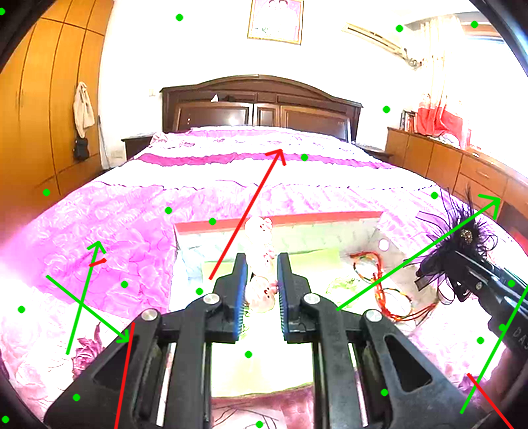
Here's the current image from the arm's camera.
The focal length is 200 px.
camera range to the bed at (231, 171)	23.9 inches
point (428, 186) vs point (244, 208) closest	point (244, 208)
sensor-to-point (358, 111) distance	71.6 inches
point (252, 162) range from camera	28.8 inches
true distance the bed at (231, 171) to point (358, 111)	76.1 inches
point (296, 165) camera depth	30.3 inches
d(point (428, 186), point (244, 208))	34.2 inches
